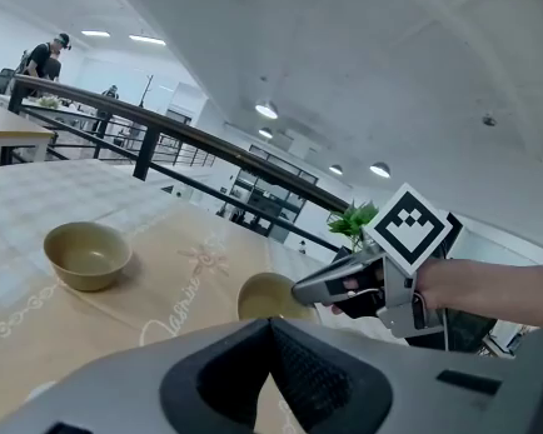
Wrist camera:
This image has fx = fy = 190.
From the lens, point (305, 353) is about 0.071 meters away.
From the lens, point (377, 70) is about 2.529 meters away.
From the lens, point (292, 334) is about 0.084 meters away.
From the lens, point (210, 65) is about 3.203 meters away.
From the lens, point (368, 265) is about 0.186 meters away.
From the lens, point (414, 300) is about 0.174 meters away.
